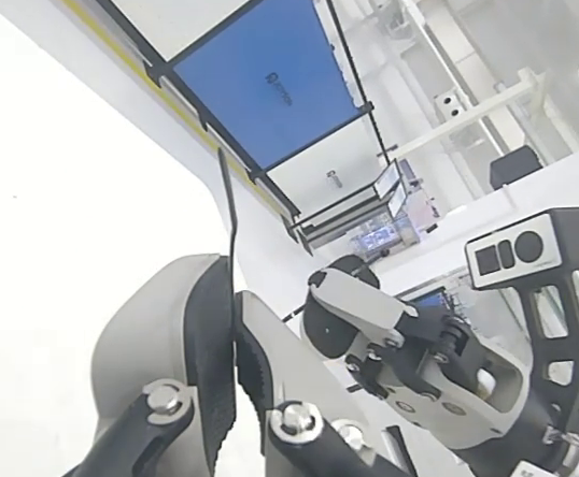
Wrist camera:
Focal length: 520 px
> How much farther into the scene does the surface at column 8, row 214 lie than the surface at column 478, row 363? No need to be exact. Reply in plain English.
It's 78 millimetres deeper.
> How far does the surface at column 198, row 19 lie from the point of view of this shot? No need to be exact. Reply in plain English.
Around 2545 millimetres.
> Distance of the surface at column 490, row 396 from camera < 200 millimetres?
No.
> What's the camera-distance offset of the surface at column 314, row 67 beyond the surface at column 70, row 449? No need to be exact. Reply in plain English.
By about 2743 millimetres.
